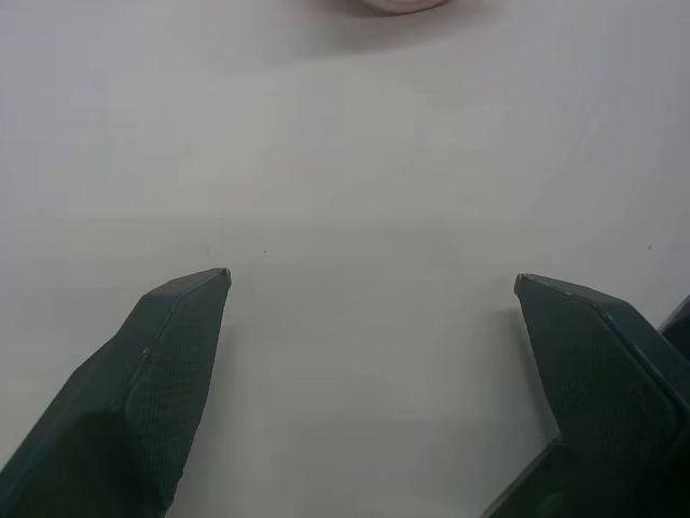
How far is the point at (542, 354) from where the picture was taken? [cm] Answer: 8.7cm
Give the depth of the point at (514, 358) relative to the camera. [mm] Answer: 101mm
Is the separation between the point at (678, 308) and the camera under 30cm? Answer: yes
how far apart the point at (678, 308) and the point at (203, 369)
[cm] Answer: 11.6cm
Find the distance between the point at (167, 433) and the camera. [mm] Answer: 66mm
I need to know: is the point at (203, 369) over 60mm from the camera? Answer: yes
